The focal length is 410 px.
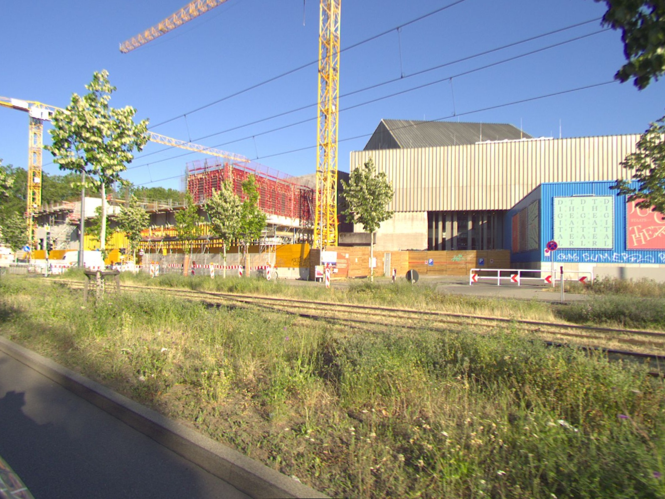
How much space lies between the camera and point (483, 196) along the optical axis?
56.4m

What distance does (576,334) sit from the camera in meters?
9.39

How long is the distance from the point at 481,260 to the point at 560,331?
3328cm

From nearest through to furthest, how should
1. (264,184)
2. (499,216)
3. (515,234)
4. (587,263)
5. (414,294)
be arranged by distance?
(414,294), (587,263), (515,234), (264,184), (499,216)

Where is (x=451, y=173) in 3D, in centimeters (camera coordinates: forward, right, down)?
(5751, 1617, -1016)

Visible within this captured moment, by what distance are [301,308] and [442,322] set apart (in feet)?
16.6

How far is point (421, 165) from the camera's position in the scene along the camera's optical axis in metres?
58.6

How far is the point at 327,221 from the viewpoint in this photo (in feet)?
178

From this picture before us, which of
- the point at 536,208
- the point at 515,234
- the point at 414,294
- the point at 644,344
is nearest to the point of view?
the point at 644,344

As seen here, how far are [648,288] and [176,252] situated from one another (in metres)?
41.4

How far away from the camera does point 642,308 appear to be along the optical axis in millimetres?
10788

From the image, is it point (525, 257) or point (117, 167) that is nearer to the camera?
point (117, 167)

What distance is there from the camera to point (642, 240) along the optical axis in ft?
113

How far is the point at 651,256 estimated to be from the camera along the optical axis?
34472mm

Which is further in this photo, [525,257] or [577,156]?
[577,156]

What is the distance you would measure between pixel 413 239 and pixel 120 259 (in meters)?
37.6

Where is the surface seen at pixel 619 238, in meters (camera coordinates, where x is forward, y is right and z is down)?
(35.05, 23.39, -0.86)

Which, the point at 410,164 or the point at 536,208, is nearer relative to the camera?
the point at 536,208

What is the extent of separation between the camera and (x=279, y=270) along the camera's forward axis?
3674cm

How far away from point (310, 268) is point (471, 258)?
17.5 metres

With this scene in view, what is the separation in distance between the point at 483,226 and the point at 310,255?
33.2m

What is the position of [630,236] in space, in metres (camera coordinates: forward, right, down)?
(34.80, 24.15, -0.98)

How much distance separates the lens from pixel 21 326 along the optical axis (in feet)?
24.9
